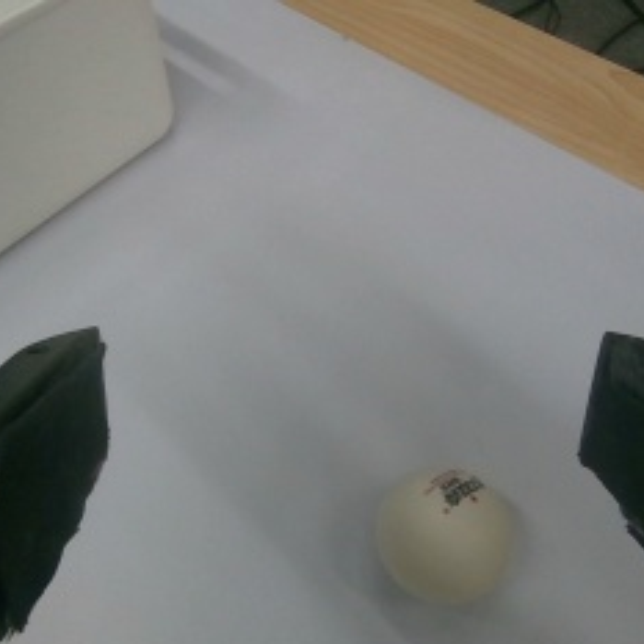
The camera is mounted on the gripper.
will need to grip the ping-pong ball at (446, 518), how wide is it
A) 5.9 cm
B) 2.4 cm
C) 1.5 cm
D) 3.8 cm
Answer:
D
How far off is the ping-pong ball at (446, 518) from whoever took this picture?
A) 11.2 cm
B) 16.8 cm
C) 7.4 cm
Answer:
B
